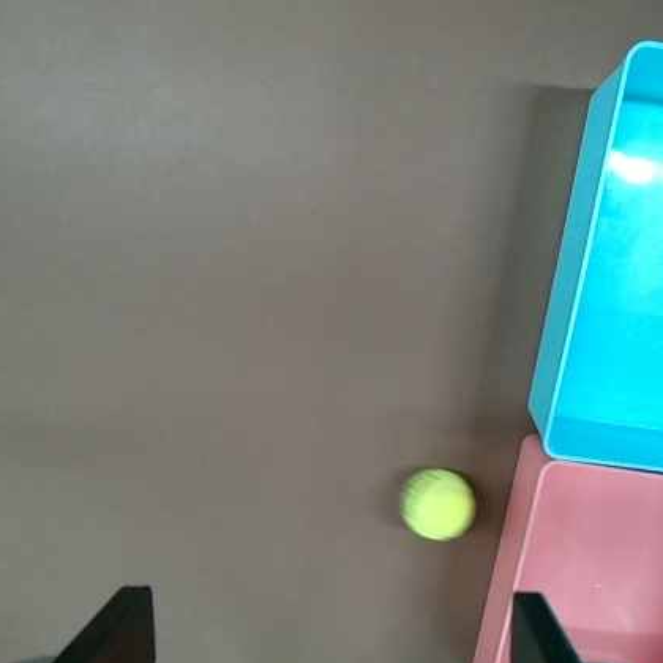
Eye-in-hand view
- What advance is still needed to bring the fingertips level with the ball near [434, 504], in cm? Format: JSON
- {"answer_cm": 41.3}
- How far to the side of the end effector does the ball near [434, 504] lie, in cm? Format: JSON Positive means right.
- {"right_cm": 6.9}
